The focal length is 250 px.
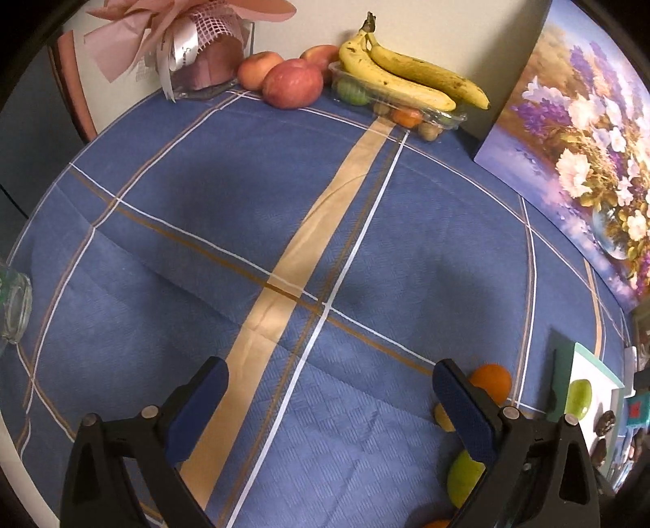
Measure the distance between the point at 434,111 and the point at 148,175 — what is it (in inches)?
13.34

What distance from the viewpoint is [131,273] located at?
153 millimetres

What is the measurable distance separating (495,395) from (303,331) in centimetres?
14.7

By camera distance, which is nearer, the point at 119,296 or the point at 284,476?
the point at 284,476

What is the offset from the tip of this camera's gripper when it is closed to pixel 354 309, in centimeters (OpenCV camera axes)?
(1.8, -1.8, 4.1)

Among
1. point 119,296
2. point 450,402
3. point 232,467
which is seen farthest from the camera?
point 119,296

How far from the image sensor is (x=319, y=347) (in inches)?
6.25

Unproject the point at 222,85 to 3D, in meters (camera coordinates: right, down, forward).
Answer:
(-0.159, -0.300, 0.256)

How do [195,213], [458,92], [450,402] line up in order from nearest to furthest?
[450,402] → [195,213] → [458,92]

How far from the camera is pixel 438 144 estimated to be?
0.905 feet

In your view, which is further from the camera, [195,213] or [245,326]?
[195,213]

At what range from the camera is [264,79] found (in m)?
0.222

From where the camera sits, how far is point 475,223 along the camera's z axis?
0.225m

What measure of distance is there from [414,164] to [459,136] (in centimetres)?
16.4

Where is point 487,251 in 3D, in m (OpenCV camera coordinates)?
(0.160, -0.035, 0.214)

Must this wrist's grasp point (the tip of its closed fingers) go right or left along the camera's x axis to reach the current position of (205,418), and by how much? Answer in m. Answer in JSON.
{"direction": "left", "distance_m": 0.047}

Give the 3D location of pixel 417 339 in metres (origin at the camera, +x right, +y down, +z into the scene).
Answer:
(0.065, 0.039, 0.171)

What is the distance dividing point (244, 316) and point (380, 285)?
3.91 inches

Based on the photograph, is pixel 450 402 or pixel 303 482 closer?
pixel 450 402

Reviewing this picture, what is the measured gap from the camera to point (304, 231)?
0.617 ft

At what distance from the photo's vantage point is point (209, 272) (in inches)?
6.48

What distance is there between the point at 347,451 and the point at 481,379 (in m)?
0.107

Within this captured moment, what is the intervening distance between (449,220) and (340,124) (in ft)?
0.561

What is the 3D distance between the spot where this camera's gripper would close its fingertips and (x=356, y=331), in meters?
0.041

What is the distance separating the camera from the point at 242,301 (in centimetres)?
16.1

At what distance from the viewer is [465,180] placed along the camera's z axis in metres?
0.252

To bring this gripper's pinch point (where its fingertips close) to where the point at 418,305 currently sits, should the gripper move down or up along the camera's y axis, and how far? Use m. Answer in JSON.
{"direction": "up", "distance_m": 0.020}
